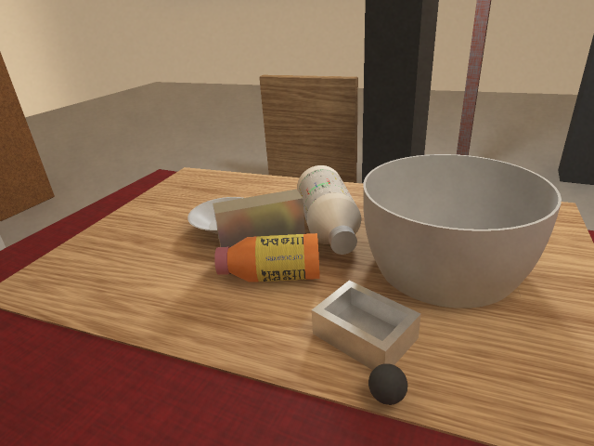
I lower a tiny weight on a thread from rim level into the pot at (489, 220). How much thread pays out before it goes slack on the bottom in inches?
3.5 in
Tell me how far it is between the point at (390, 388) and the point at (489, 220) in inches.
11.1 in
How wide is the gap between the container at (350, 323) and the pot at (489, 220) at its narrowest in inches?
1.3 in
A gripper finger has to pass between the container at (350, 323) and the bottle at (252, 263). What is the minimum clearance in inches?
1.5 in
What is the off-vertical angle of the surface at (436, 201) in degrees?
13°
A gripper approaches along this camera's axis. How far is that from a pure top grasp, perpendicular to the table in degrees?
61°
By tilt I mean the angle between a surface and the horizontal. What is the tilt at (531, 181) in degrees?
89°
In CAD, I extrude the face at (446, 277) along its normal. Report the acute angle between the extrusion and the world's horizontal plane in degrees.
10°
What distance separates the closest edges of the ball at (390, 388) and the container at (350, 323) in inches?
0.2 in
